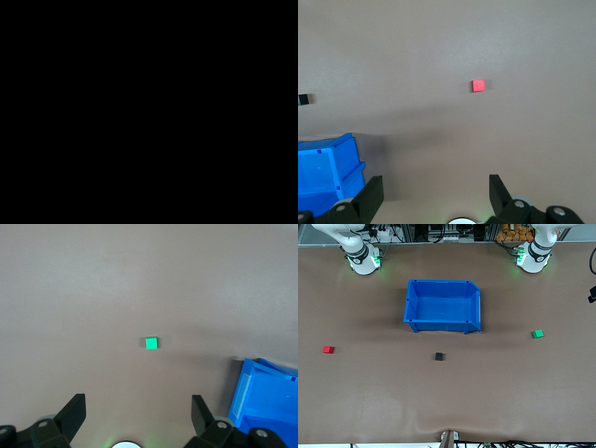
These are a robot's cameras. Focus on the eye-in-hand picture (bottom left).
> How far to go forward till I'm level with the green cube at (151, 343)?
I'd say 431 millimeters.
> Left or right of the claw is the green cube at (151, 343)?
Confirmed: right.
